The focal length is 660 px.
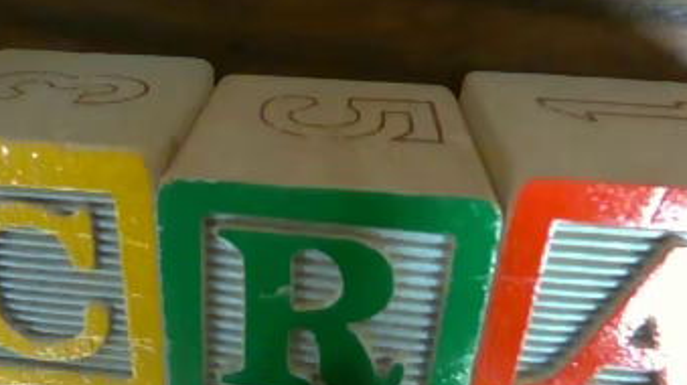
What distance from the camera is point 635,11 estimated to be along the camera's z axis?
81 mm

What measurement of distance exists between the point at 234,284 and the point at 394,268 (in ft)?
0.047

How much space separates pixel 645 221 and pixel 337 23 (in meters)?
0.042

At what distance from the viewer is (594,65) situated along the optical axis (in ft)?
0.275

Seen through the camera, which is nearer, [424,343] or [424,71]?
[424,343]

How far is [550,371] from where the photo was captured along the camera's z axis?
64mm

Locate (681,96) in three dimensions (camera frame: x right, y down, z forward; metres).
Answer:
(0.038, -0.011, 0.078)

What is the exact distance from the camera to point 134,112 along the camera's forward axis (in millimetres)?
62

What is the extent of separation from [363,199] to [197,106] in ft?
0.080

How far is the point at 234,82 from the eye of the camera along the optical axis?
0.078 metres

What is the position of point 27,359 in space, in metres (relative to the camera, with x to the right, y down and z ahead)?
(-0.033, 0.018, 0.066)

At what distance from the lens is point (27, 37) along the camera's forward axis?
0.082 meters

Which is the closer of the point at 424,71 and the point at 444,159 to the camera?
the point at 444,159

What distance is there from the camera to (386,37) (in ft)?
0.269

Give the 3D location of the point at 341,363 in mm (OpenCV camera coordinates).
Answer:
(0, 16, 62)

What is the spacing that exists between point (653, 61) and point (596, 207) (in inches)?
1.43

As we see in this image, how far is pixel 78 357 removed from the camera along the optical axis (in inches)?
2.55

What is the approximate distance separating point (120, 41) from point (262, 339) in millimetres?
45

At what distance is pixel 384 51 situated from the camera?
0.083 m
